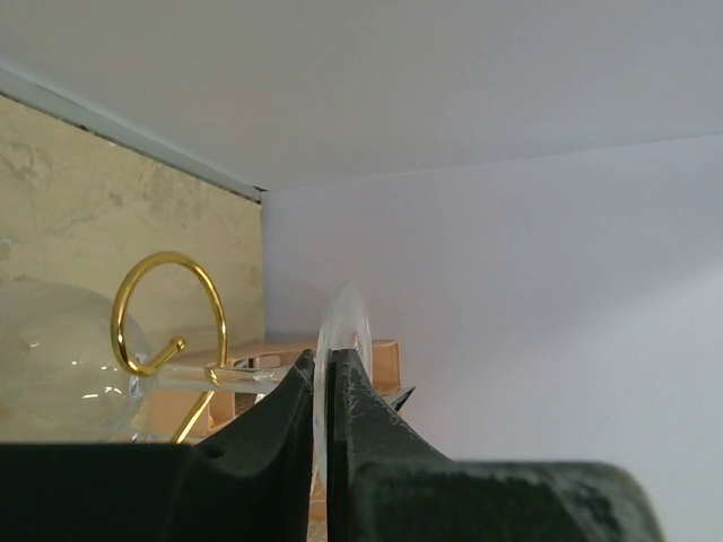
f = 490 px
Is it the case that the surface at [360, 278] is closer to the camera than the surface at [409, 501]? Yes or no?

No.

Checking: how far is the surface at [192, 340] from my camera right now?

73.5 centimetres.

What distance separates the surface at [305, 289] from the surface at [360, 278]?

12.2 centimetres.

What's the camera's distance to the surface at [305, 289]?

102.3 centimetres.

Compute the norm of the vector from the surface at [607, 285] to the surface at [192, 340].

71.4 centimetres.

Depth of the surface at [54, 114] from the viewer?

52.2 centimetres.

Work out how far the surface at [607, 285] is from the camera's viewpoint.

86.7 centimetres.

